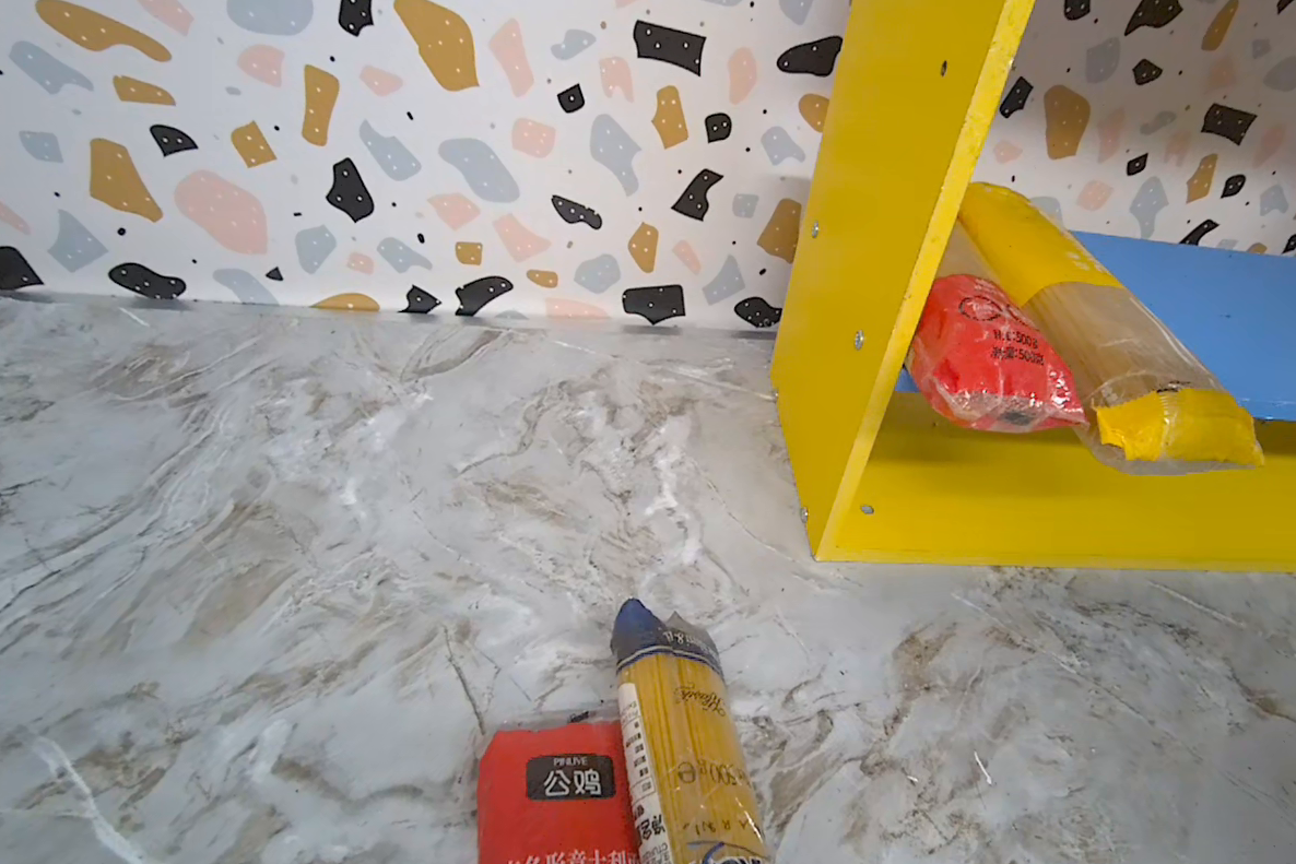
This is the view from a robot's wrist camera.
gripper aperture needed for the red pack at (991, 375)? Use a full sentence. A grasp on the red pack at (991, 375) requires a jaw opening of about 8.2 cm.
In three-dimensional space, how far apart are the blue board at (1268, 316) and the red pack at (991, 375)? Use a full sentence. The Euclidean distance from the blue board at (1268, 316) to the red pack at (991, 375) measures 31.9 cm.
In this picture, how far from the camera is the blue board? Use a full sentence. The camera sees the blue board at a depth of 51.8 cm.
